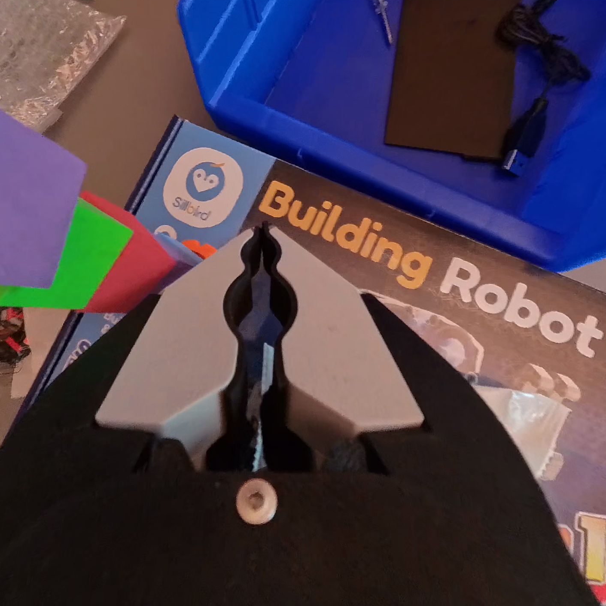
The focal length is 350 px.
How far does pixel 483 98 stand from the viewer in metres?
0.225

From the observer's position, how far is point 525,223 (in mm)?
177

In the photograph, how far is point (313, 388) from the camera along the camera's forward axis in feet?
0.241

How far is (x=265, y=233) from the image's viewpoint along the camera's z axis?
122 millimetres

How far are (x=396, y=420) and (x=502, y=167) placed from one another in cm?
20.9

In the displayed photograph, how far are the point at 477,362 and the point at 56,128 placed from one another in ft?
1.069

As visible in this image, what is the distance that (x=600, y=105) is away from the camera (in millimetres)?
203

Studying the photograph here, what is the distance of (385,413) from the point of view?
0.071m

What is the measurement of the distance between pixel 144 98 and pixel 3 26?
11.7 cm

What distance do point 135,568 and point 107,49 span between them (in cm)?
33.4

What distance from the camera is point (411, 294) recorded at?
0.172 metres

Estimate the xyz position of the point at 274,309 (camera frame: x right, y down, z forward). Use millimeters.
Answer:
(-10, 1, 113)

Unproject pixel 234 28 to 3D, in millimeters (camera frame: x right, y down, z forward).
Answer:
(-37, -149, 167)

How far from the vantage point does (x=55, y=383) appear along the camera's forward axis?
0.220ft

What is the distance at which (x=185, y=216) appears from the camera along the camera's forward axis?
0.582 ft

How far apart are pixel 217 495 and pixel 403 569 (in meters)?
0.025

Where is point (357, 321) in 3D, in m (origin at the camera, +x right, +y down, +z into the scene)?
(0.013, 0.004, 0.090)
